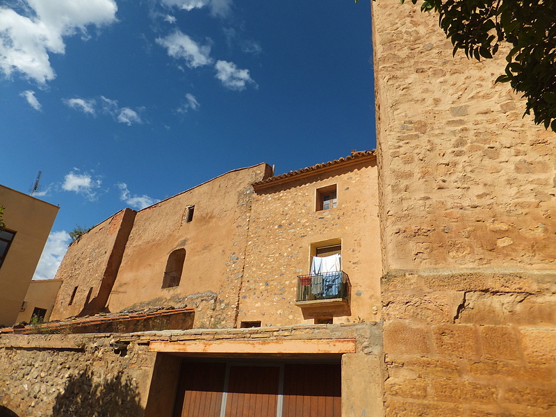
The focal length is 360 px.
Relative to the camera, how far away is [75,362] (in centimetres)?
575

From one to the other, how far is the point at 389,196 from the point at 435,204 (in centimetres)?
42

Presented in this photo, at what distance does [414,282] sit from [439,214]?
2.30 ft

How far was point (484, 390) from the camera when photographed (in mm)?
2586

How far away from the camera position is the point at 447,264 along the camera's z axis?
307cm

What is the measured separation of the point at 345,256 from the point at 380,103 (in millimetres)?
6987

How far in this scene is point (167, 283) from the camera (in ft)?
49.9

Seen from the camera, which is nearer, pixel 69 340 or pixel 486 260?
pixel 486 260

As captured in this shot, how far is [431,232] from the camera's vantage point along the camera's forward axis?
322 cm

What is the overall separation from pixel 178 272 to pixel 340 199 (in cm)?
827

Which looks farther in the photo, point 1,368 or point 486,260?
point 1,368

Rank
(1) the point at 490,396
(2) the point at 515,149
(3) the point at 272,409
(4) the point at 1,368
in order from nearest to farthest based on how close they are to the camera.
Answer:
(1) the point at 490,396, (2) the point at 515,149, (3) the point at 272,409, (4) the point at 1,368

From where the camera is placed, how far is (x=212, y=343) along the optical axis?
4.36m

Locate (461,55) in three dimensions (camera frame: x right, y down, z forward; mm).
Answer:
(2065, -1721, 3996)

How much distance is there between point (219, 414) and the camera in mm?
4629

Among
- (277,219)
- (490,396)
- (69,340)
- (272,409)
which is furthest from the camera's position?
(277,219)

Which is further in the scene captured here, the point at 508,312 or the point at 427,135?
the point at 427,135

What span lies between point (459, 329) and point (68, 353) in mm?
6028

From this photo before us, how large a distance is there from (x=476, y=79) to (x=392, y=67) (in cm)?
92

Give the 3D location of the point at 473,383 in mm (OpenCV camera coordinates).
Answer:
(1441, 1293, 2621)

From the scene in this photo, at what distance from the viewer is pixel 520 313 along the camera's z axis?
107 inches

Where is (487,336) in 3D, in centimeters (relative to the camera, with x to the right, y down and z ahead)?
(161, 98, 273)

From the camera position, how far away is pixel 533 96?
8.23 ft
